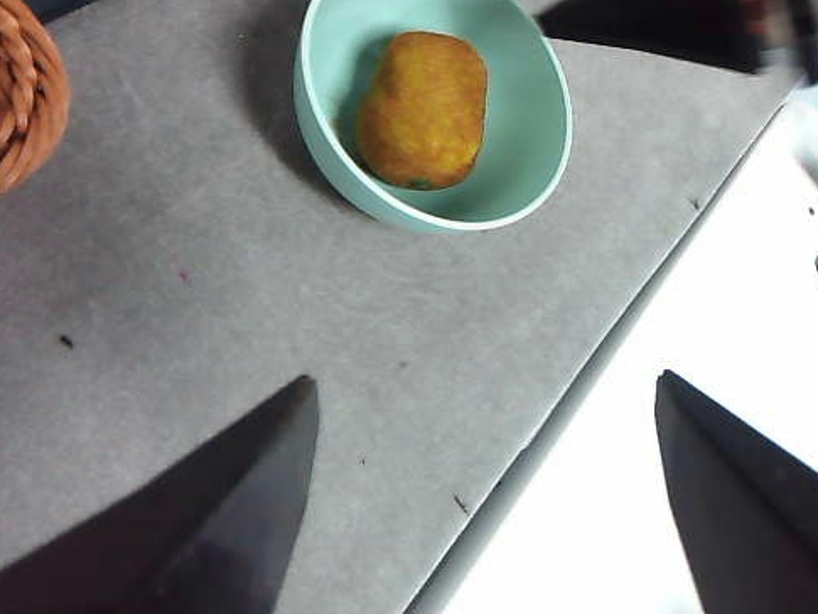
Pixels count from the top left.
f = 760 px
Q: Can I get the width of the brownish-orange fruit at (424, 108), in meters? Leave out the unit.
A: 0.051
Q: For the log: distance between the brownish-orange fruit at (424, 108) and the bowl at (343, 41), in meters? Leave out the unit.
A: 0.055
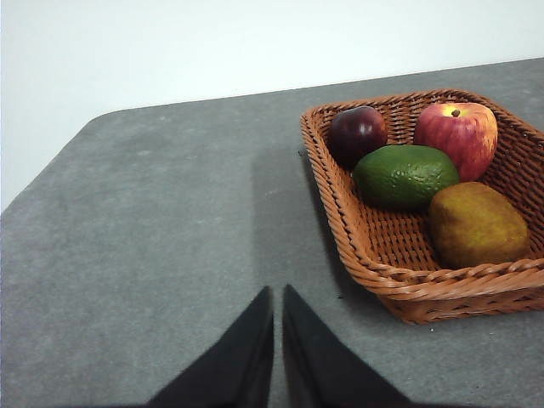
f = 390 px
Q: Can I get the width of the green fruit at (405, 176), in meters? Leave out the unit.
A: 0.056
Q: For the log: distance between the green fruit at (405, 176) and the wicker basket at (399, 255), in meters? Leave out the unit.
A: 0.063
